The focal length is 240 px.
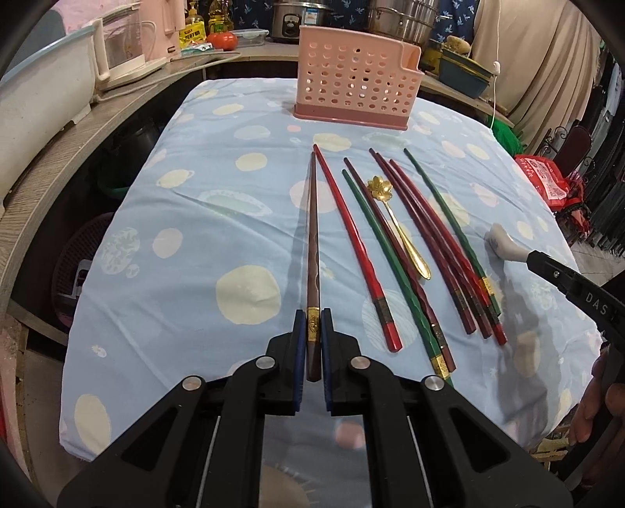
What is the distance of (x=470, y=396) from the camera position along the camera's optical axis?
0.128m

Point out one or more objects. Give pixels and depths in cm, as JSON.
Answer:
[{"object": "bench", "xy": [164, 274], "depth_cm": 16.3}, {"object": "gold flower-bowled spoon", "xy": [397, 225], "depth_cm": 21.3}, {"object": "perforated pink plastic utensil basket", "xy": [358, 94], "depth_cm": 28.6}]

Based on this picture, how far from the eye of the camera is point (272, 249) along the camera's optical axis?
0.607ft

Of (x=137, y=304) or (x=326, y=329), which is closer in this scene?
(x=326, y=329)

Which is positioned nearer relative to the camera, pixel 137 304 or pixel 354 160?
pixel 137 304

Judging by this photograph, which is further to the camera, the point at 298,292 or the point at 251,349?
the point at 298,292

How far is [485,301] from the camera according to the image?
0.561 ft

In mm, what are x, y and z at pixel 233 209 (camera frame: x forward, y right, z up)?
(204, -71, 40)

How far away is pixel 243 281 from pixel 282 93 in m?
0.386

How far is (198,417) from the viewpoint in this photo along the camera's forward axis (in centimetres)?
5.0

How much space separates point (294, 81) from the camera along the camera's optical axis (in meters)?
0.431

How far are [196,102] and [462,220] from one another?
47.6 centimetres

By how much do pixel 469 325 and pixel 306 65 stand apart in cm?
35.3

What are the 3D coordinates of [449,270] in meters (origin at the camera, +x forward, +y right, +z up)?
(0.186, 0.119, -0.015)

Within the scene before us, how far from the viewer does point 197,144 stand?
0.263m

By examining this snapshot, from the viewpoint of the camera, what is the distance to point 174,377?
0.122 meters

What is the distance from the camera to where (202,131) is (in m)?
0.286

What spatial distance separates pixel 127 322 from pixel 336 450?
0.171 meters
